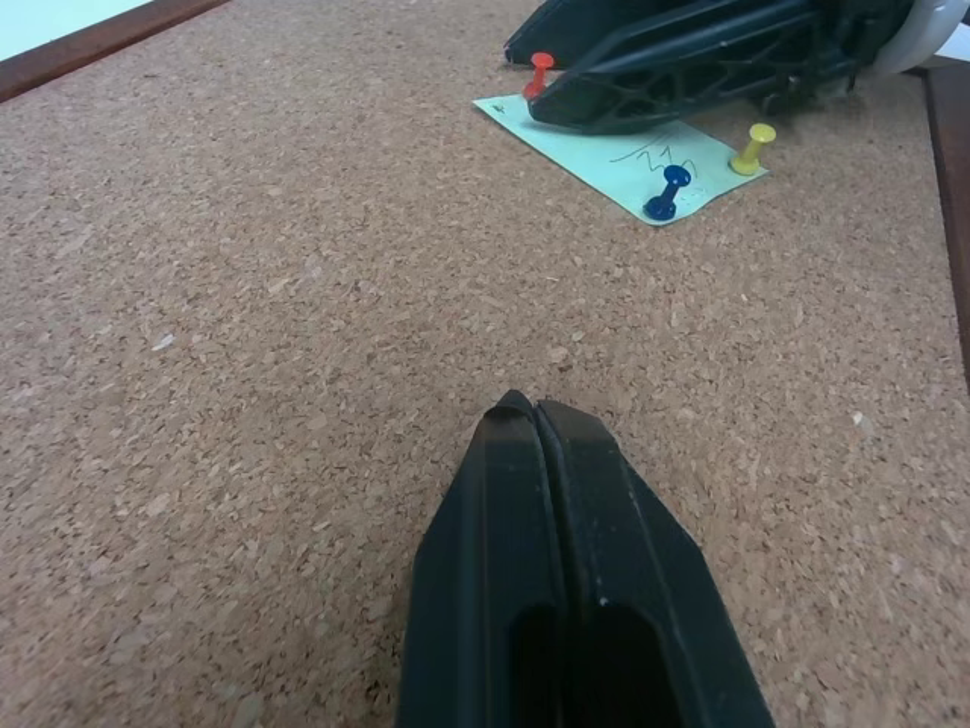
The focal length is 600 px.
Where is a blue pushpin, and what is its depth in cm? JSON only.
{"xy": [658, 208], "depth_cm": 15.2}
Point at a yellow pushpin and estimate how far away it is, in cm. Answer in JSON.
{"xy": [746, 163], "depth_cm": 16.7}
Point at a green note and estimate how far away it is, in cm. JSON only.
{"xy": [625, 166], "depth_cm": 16.7}
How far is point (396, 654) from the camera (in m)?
0.08
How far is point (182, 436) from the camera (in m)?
0.10
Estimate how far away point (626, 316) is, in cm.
12.9
